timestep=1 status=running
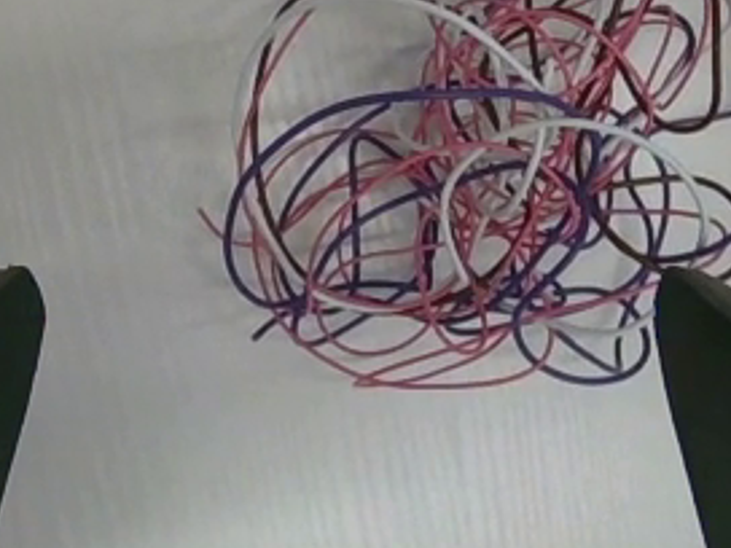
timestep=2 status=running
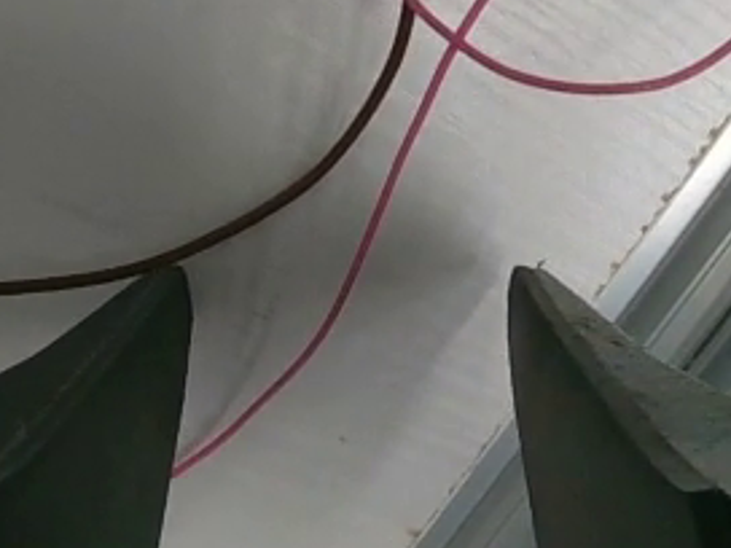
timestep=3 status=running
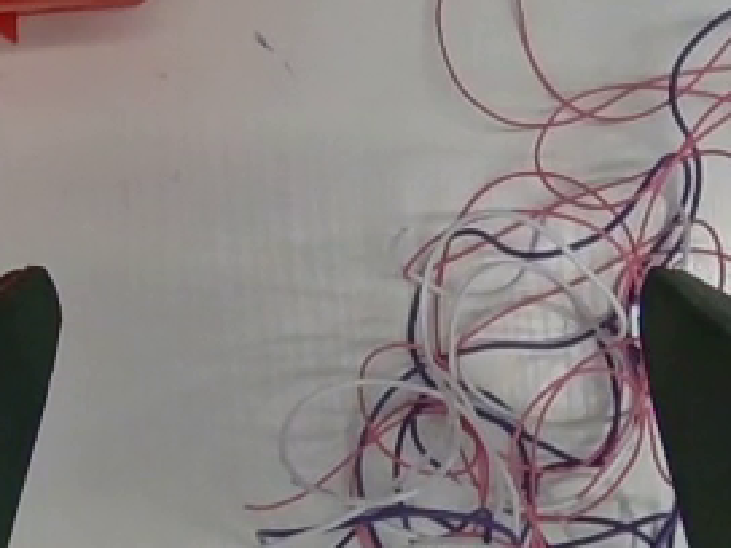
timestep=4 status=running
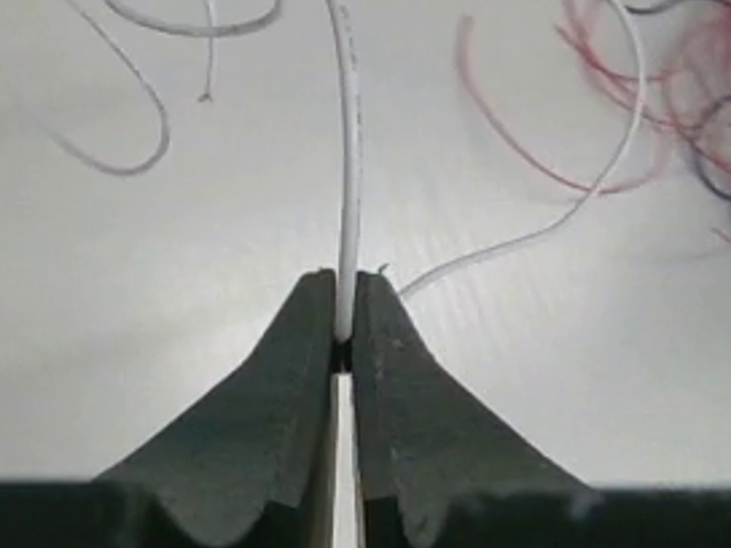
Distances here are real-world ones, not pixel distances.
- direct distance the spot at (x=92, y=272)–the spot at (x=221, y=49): 99 mm
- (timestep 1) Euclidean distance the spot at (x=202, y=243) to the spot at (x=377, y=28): 77 mm
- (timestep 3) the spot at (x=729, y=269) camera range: 319 mm
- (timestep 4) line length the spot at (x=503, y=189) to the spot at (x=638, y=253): 62 mm
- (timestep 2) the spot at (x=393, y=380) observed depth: 162 mm
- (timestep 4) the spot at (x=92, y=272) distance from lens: 384 mm
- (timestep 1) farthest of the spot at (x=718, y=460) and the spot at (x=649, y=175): The spot at (x=649, y=175)
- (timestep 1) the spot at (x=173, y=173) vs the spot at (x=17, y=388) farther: The spot at (x=173, y=173)
